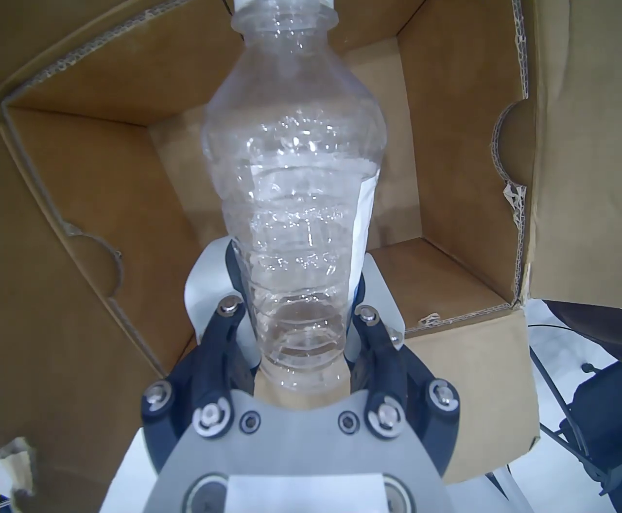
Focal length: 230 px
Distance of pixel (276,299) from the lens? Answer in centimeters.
about 10.1 centimeters
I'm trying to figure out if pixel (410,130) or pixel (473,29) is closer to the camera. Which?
pixel (473,29)
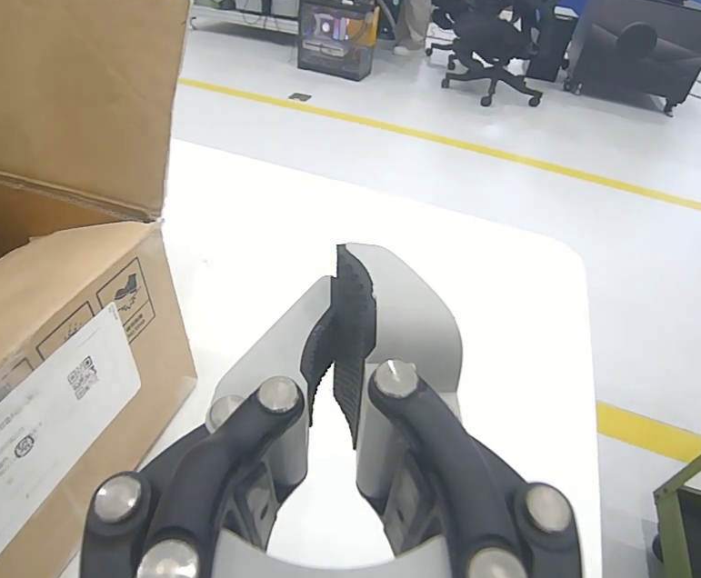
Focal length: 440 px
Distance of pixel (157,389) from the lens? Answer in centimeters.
about 30.9 centimeters
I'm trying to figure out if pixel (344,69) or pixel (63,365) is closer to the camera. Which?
pixel (63,365)
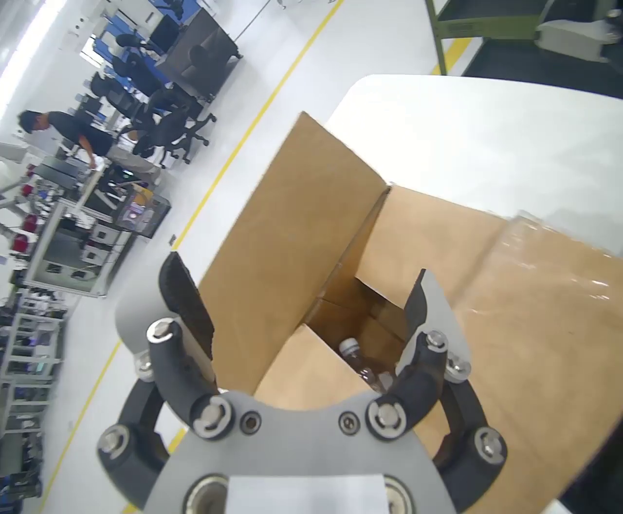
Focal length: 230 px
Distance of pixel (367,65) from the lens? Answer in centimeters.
about 161.9 centimeters
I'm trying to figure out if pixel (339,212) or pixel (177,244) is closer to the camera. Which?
pixel (339,212)
